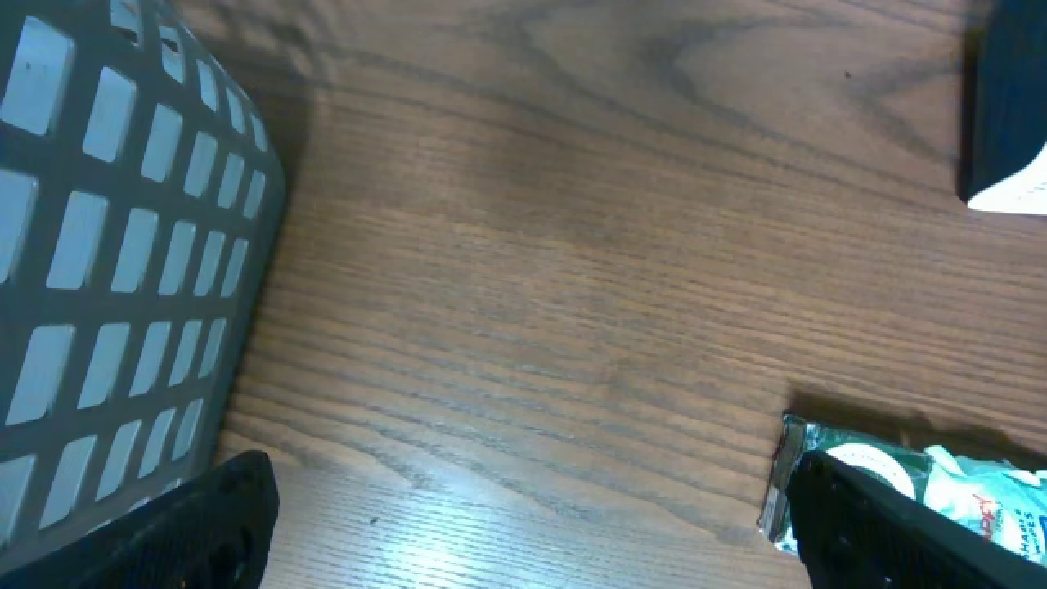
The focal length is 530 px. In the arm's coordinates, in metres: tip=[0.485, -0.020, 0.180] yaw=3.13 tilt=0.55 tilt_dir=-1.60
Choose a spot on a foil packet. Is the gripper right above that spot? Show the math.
Foil packet: at (987, 493)
Spot straight below the gripper: (521, 392)
Gap right in the image: about 0.213 m
Gap up in the image: about -0.041 m
Image right, in the arm's axes = (cos(yaw), sin(yaw)) = (cos(3.13), sin(3.13)) = (-1.000, 0.012)
Image up, in the arm's axes = (-sin(yaw), cos(yaw)) = (-0.012, -1.000)
Move = gap right * image right + gap up * image up = 0.213 * (-1.000, 0.012) + (-0.041) * (-0.012, -1.000) = (-0.213, 0.044) m
Goal = tip + move = (0.485, -0.020) + (-0.213, 0.044) = (0.272, 0.024) m
Distance to move = sqrt((-0.213)^2 + 0.044^2) = 0.217 m
Lined up (within 0.02 m)? 0.217 >= 0.02, so no
